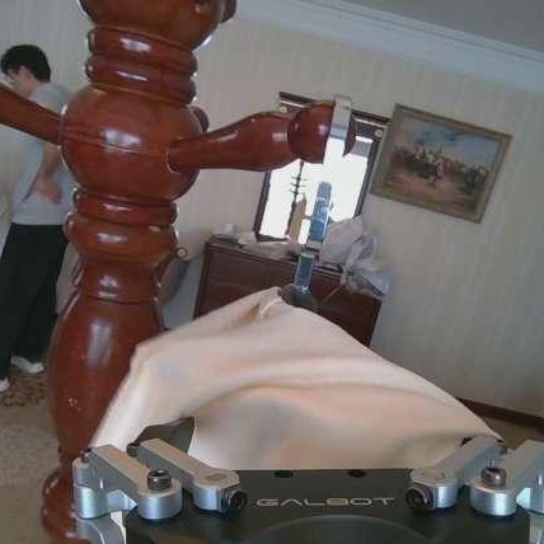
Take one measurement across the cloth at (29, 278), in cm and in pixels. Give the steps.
True span ≈ 67.0 cm
Opposite edges: (12, 355), (41, 226)
Span in the image = √((41 - 12)² + (355 - 226)²) = 132 px
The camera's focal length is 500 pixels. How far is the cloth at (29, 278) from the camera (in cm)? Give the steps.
Depth = focal length · true span / span in the image = 500 · 67.0 / 132 = 253.8 cm
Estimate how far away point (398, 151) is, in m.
3.35
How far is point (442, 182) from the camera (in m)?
3.40
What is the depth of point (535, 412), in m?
3.80
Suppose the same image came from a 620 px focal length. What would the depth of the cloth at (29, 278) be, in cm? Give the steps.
Depth = focal length · true span / span in the image = 620 · 67.0 / 132 = 314.7 cm
